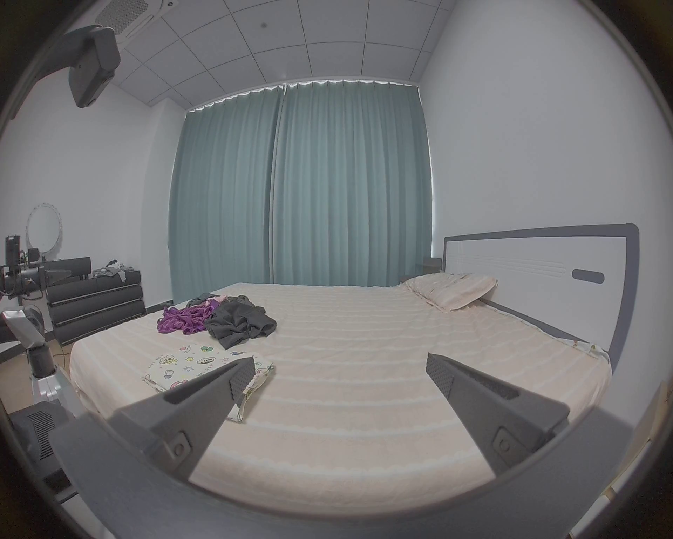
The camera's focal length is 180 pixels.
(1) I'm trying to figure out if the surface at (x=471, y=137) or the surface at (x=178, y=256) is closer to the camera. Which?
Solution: the surface at (x=471, y=137)
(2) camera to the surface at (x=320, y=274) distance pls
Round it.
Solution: roughly 1.9 metres
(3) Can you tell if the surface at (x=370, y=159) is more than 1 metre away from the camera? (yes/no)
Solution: yes
